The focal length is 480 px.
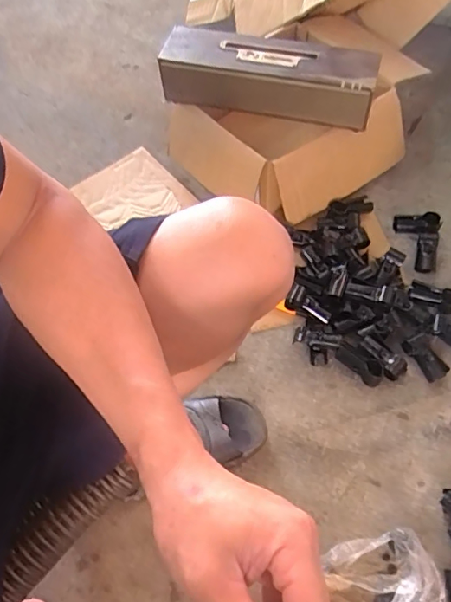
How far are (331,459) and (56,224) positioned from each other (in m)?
0.526

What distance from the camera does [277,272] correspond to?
413 millimetres

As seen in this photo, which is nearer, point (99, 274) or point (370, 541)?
point (99, 274)

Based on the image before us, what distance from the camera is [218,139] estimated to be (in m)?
0.943

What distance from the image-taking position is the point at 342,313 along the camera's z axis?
2.643 ft

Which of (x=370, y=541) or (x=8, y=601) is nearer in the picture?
(x=8, y=601)

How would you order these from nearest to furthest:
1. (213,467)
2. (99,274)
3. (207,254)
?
(213,467)
(99,274)
(207,254)

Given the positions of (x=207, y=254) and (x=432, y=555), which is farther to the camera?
(x=432, y=555)

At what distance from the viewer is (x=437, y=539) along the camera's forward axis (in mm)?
648

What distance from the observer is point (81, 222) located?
386 mm

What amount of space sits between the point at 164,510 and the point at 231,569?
5.1cm

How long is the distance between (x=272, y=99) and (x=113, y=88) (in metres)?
0.524

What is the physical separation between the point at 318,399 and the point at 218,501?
0.513 m

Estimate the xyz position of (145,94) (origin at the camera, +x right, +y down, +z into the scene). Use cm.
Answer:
(-18.9, -49.0, 118.4)

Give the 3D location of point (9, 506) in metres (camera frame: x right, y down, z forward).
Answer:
(-0.214, 0.204, 0.477)

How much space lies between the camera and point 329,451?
2.338 feet

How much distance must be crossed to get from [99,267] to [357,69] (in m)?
0.684

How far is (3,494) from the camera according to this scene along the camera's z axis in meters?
0.468

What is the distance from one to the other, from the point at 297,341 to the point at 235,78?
48.0 cm

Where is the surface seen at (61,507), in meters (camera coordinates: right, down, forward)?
(-0.172, 0.217, 0.505)

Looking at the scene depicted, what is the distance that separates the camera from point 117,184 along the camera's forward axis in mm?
1046

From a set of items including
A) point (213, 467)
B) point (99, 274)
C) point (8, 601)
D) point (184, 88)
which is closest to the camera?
point (213, 467)

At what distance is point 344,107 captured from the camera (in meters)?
0.843
